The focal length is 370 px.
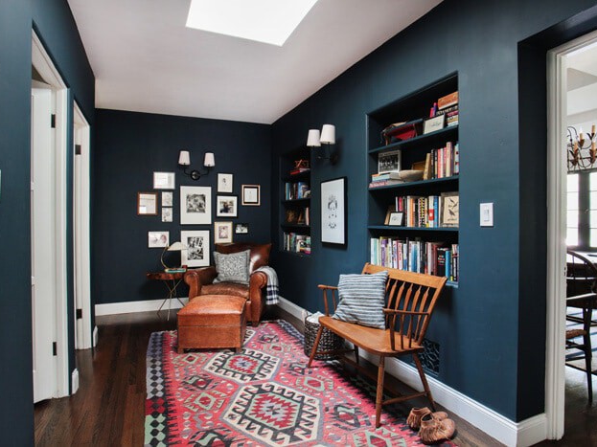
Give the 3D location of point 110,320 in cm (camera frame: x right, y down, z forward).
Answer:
(-228, 118, 449)

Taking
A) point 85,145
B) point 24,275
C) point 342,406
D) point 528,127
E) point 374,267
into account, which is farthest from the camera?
point 85,145

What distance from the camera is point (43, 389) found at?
243cm

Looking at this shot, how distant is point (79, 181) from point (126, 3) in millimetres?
1724

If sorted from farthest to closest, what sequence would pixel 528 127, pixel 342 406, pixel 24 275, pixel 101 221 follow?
pixel 101 221 → pixel 342 406 → pixel 528 127 → pixel 24 275

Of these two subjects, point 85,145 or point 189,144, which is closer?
point 85,145

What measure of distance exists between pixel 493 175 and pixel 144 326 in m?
3.84

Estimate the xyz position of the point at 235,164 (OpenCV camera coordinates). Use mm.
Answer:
(-929, -872, 5421)

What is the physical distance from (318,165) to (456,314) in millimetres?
2249

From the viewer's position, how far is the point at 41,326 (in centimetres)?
237

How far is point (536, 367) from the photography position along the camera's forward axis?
2.04 meters

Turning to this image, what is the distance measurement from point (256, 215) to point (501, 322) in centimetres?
397

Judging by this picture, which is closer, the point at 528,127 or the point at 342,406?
the point at 528,127

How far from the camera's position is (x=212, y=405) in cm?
240

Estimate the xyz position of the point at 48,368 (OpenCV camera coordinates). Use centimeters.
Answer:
(-165, 95, 243)

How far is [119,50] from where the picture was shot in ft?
10.2

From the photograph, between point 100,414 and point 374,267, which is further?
point 374,267

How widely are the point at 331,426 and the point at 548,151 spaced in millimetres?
1985

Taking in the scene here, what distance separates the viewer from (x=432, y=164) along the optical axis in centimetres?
266

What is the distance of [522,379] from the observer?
199 cm

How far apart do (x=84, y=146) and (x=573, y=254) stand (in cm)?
461

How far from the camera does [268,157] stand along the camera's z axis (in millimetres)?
5621

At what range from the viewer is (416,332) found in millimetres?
2440
